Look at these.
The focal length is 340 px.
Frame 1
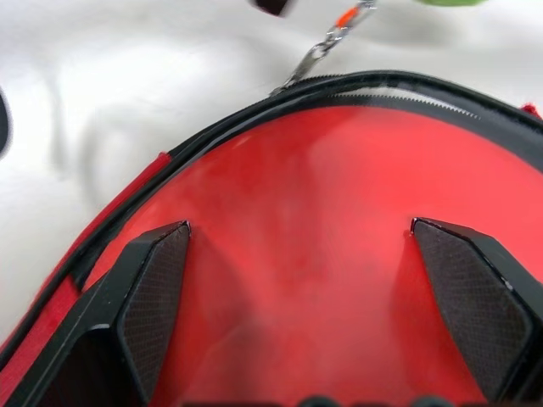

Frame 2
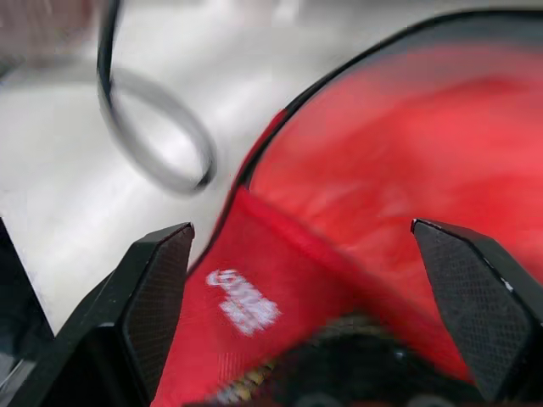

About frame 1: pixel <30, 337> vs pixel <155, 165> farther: Pixel <155, 165>
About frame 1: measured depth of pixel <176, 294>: 9.1cm
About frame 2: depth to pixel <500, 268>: 6.8cm
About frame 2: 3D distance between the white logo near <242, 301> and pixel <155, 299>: 7.9cm
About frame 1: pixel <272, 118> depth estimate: 12.1cm
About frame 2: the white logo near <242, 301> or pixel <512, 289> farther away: The white logo near <242, 301>
